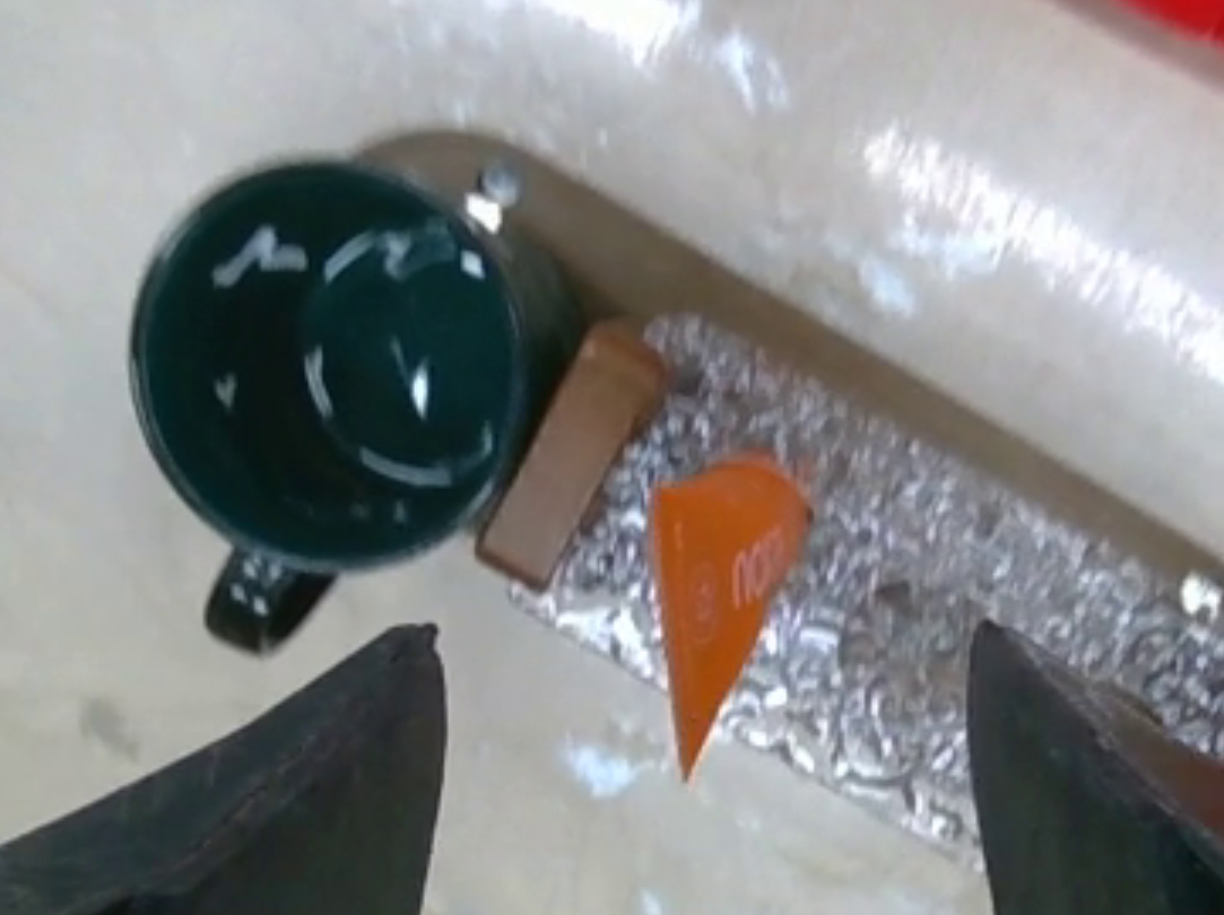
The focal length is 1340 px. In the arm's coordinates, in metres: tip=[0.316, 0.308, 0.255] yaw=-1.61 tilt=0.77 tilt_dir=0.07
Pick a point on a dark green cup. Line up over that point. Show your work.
Dark green cup: pixel (354, 354)
Going straight down, the gripper lands at: (772, 524)
Offset right in the image ≈ -0.119 m
Offset up in the image ≈ 0.033 m
Image right, in the arm's axes = (cos(yaw), sin(yaw)) = (cos(-1.61), sin(-1.61)) = (-0.039, -0.999)
Image up, in the arm's axes = (-sin(yaw), cos(yaw)) = (0.999, -0.039)
Move = offset right · image right + offset up · image up = -0.119 · (-0.039, -0.999) + 0.033 · (0.999, -0.039) = (0.038, 0.118) m
New position = tip + move = (0.316, 0.308) + (0.038, 0.118) = (0.354, 0.426) m
Length of the move = √(0.038² + 0.118²) = 0.124 m
Lined up already (within 0.02 m)? 0.124 ≥ 0.02, so no
